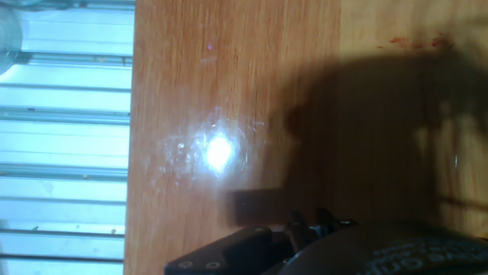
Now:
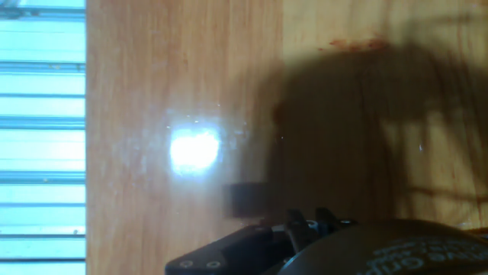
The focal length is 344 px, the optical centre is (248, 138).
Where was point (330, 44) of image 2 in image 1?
[391, 42]
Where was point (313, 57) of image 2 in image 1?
[372, 55]
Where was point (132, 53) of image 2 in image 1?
[181, 46]
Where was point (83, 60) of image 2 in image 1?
[130, 53]
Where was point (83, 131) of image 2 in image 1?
[127, 126]
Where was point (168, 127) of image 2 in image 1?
[213, 126]
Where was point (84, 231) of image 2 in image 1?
[123, 231]
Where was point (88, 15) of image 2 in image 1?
[138, 7]
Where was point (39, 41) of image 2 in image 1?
[87, 32]
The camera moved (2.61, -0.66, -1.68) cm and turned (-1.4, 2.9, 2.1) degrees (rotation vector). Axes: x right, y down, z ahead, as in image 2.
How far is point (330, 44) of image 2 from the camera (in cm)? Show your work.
In image 1: (391, 42)
Lens distortion: small
Corrected for the turn = (391, 42) rotated by (1.4, -2.9, -2.1) degrees = (368, 30)
Shift in x = 368 − 330 = 38 px
Pixels from centre = 368 − 248 = 120 px
Depth = (focal length × move right − pixels from centre × move ahead) ÷ shift = (344 × 2.61 − 120 × (-1.68)) ÷ 38 = (897.84 − (-201.6)) ÷ 38 = 1099.44 ÷ 38 = 28.9 cm
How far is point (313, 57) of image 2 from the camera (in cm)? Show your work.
In image 1: (372, 55)
Lens distortion: small
Corrected for the turn = (372, 55) rotated by (1.4, -2.9, -2.1) degrees = (350, 43)
Shift in x = 350 − 313 = 37 px
Pixels from centre = 350 − 248 = 102 px
Depth = (focal length × move right − pixels from centre × move ahead) ÷ shift = (344 × 2.61 − 102 × (-1.68)) ÷ 37 = (897.84 − (-171.36)) ÷ 37 = 1069.2 ÷ 37 = 28.9 cm
